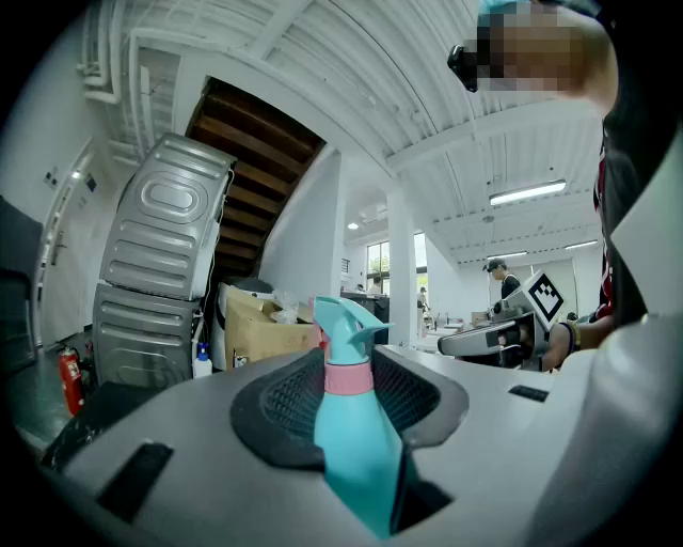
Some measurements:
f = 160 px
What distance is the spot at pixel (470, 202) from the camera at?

2217 mm

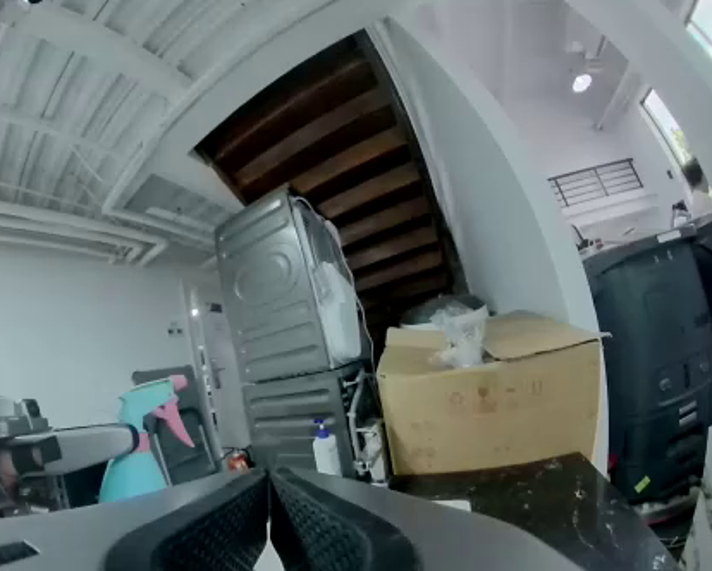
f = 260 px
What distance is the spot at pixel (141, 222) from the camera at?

1632 mm

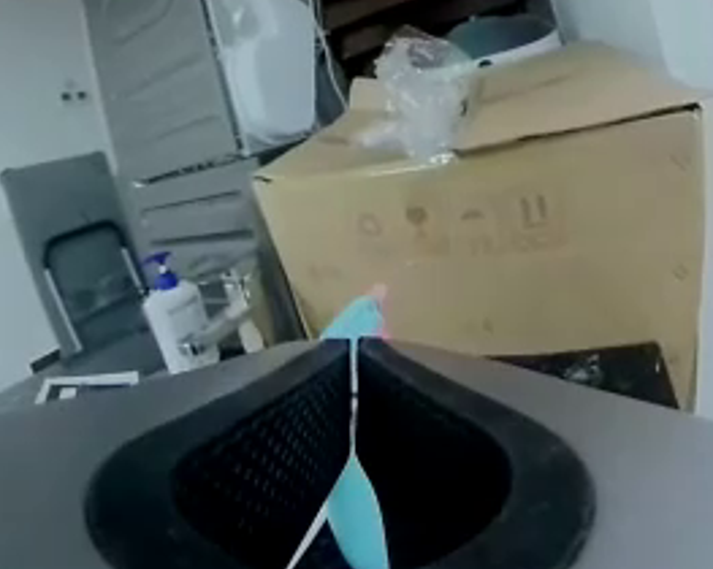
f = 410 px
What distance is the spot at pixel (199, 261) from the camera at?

1065 mm

